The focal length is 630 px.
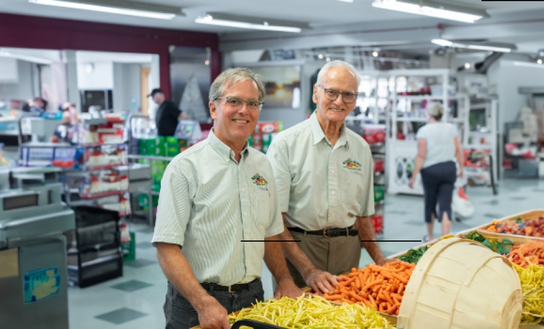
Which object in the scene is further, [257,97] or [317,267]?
[317,267]

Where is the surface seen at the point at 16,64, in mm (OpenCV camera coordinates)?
(-6083, -2369, 14883)

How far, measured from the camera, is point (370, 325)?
249 centimetres

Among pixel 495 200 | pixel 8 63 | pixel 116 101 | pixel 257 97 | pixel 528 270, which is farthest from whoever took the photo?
pixel 116 101

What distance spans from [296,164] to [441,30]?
7976mm

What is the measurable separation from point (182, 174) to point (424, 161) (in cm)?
601

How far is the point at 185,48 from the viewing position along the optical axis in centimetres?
1284

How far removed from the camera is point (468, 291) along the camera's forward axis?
2.16 metres

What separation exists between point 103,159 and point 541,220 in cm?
469

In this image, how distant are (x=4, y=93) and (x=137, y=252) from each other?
8.62 metres

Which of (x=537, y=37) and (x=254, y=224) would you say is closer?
(x=254, y=224)

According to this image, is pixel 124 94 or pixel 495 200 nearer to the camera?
pixel 495 200

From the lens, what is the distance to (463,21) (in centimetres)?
1032

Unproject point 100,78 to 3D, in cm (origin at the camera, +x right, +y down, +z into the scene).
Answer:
(-497, -251, 1814)

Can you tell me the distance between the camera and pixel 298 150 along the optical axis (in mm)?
3482

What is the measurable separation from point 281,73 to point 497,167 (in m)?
6.35

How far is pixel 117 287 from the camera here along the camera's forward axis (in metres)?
6.59

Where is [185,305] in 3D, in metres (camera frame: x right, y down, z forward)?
(-0.36, 0.59, 2.62)

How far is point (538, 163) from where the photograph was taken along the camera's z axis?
16297 mm

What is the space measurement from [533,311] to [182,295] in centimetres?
162

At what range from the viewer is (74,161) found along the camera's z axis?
699 centimetres

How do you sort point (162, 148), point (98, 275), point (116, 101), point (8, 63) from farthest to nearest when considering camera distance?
point (116, 101) > point (8, 63) > point (162, 148) > point (98, 275)

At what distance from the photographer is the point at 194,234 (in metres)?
2.56
